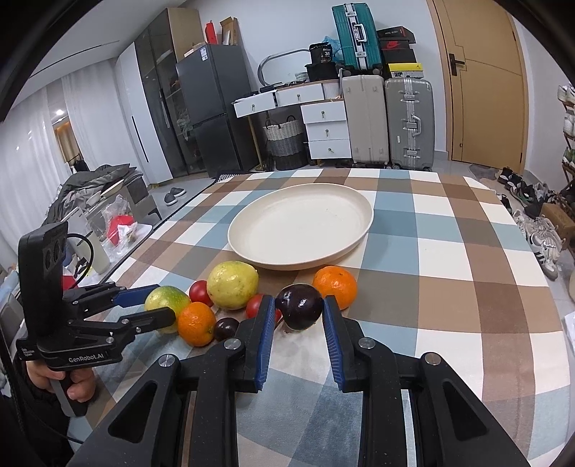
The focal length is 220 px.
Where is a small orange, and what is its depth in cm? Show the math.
Location: (336, 281)
Endpoints: (317, 271), (355, 298)
Size in pixels = √((355 - 317)² + (298 - 271)²) = 47 px
True size ≈ 4.0 cm
Distance from the camera = focal length × true size / size in pixels = 220 × 4.0 / 47 = 18.7 cm
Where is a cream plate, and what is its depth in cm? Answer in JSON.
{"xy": [300, 226], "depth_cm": 31.3}
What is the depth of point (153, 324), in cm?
15.0
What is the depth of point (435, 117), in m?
1.436
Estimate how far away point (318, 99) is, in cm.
137.3
